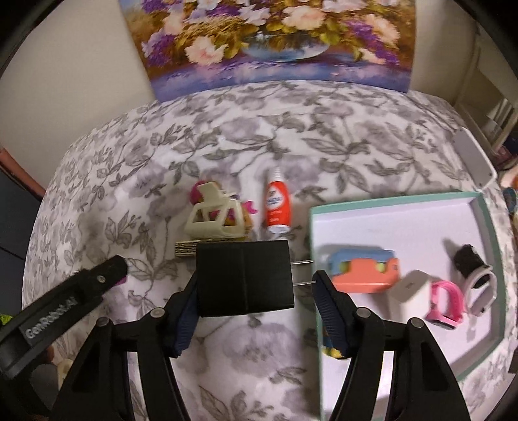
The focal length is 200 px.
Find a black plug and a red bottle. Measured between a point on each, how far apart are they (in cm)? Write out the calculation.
Black plug: at (244, 278), depth ≈ 9.7 cm
Red bottle: at (277, 207), depth ≈ 19.7 cm
Offset across the image ≈ 5.0 cm
Depth offset = 19.7 - 9.7 = 10.0 cm
Total distance = sqrt(offset across the image^2 + depth offset^2) = sqrt(5.0^2 + 10.0^2) = 11.2 cm
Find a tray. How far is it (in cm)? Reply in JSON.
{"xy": [405, 198], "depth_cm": 16.9}
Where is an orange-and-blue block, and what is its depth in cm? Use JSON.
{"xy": [364, 270], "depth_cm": 15.6}
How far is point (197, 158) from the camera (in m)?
0.265
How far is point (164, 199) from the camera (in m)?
0.250
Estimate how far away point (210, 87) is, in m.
0.351
